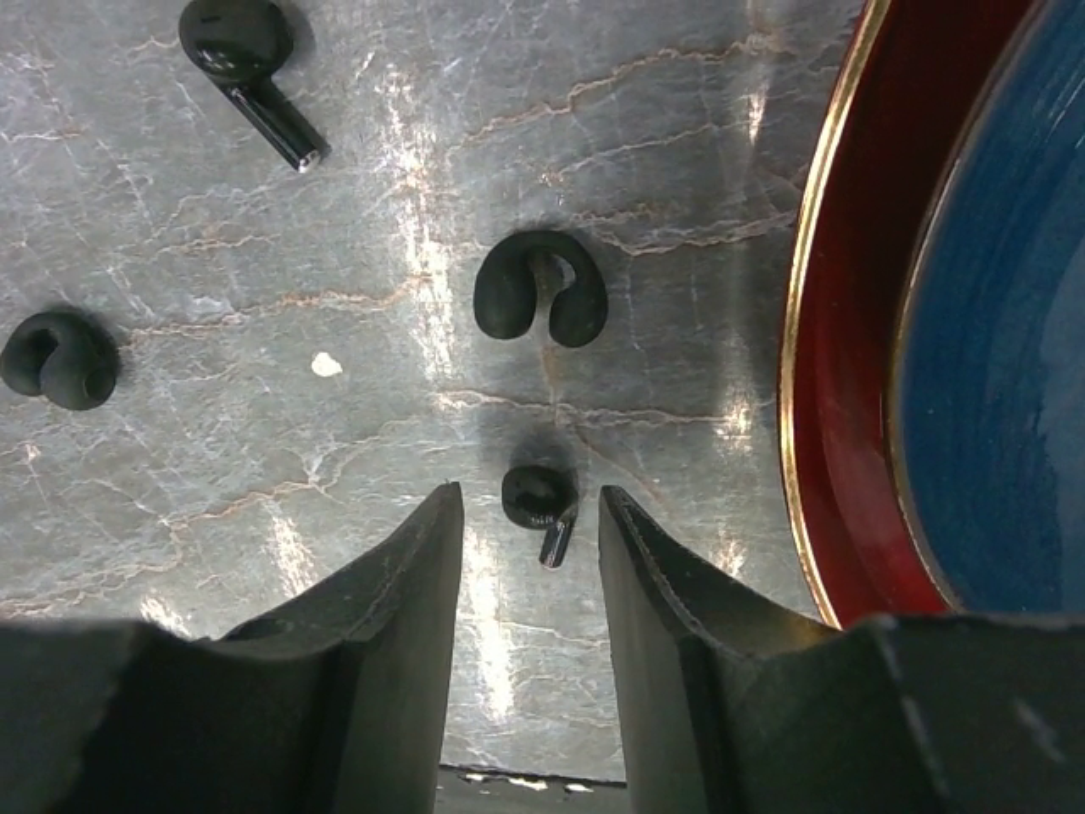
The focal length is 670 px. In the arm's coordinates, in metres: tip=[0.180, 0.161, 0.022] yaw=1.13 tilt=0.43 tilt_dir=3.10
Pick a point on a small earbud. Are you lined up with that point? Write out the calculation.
Small earbud: pixel (539, 506)
Going straight down, the gripper lands at: (534, 489)
Gap right in the picture ≈ 0.001 m
Gap up in the picture ≈ -0.003 m
Picture right, in the arm's axes = (cos(yaw), sin(yaw)) = (cos(1.13), sin(1.13)) = (0.427, 0.904)
Picture up, in the arm's axes = (-sin(yaw), cos(yaw)) = (-0.904, 0.427)
Move = gap right · picture right + gap up · picture up = 0.001 · (0.427, 0.904) + (-0.003) · (-0.904, 0.427) = (0.003, 0.000) m
New position = tip + move = (0.180, 0.161) + (0.003, 0.000) = (0.183, 0.161) m
Distance to move = √(0.003² + 0.000²) = 0.003 m
Lined up (within 0.02 m)? 0.003 < 0.02, so yes
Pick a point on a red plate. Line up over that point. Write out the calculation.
Red plate: pixel (840, 340)
Going straight down, the gripper lands at: (534, 489)
Gap right in the picture ≈ 0.061 m
Gap up in the picture ≈ 0.040 m
Picture right, in the arm's axes = (cos(yaw), sin(yaw)) = (cos(1.13), sin(1.13)) = (0.427, 0.904)
Picture up, in the arm's axes = (-sin(yaw), cos(yaw)) = (-0.904, 0.427)
Move = gap right · picture right + gap up · picture up = 0.061 · (0.427, 0.904) + 0.040 · (-0.904, 0.427) = (-0.010, 0.072) m
New position = tip + move = (0.180, 0.161) + (-0.010, 0.072) = (0.170, 0.233) m
Distance to move = √((-0.010)² + 0.072²) = 0.073 m
Already lined up (within 0.02 m)? 0.073 ≥ 0.02, so no
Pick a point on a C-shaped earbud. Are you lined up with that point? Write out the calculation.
C-shaped earbud: pixel (506, 292)
Going straight down, the gripper lands at: (534, 489)
Gap right in the picture ≈ -0.004 m
Gap up in the picture ≈ 0.049 m
Picture right, in the arm's axes = (cos(yaw), sin(yaw)) = (cos(1.13), sin(1.13)) = (0.427, 0.904)
Picture up, in the arm's axes = (-sin(yaw), cos(yaw)) = (-0.904, 0.427)
Move = gap right · picture right + gap up · picture up = -0.004 · (0.427, 0.904) + 0.049 · (-0.904, 0.427) = (-0.046, 0.017) m
New position = tip + move = (0.180, 0.161) + (-0.046, 0.017) = (0.134, 0.178) m
Distance to move = √((-0.046)² + 0.017²) = 0.049 m
Lined up (within 0.02 m)? 0.049 ≥ 0.02, so no
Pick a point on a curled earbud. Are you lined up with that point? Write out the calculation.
Curled earbud: pixel (60, 358)
Going straight down, the gripper lands at: (534, 489)
Gap right in the picture ≈ -0.110 m
Gap up in the picture ≈ 0.028 m
Picture right, in the arm's axes = (cos(yaw), sin(yaw)) = (cos(1.13), sin(1.13)) = (0.427, 0.904)
Picture up, in the arm's axes = (-sin(yaw), cos(yaw)) = (-0.904, 0.427)
Move = gap right · picture right + gap up · picture up = -0.110 · (0.427, 0.904) + 0.028 · (-0.904, 0.427) = (-0.072, -0.087) m
New position = tip + move = (0.180, 0.161) + (-0.072, -0.087) = (0.108, 0.074) m
Distance to move = √((-0.072)² + (-0.087)²) = 0.113 m
Lined up (within 0.02 m)? 0.113 ≥ 0.02, so no
